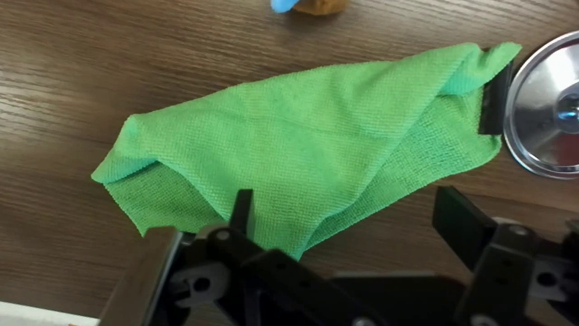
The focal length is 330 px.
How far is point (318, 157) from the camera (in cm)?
22.0
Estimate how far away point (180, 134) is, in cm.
21.6
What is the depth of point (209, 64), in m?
0.23
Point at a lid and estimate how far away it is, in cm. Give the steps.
Pixel: (535, 113)
Edges: (540, 48), (540, 175)
Size in the image = 175 - 48 = 127 px
Actual size ~ 8.9 cm
Depth = focal length * actual size / size in the image = 330 * 8.9 / 127 = 23.1 cm
